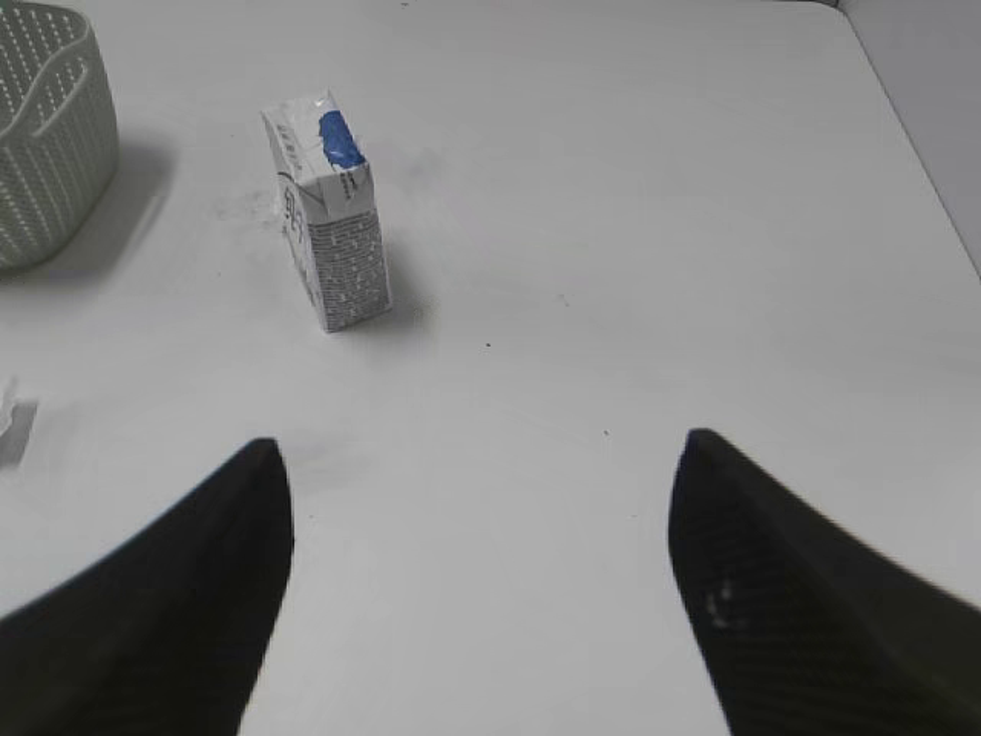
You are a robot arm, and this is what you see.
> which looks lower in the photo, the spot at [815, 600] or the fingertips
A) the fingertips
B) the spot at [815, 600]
B)
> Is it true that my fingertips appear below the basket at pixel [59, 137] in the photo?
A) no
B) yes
B)
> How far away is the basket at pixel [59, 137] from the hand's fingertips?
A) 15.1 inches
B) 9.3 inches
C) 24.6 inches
A)
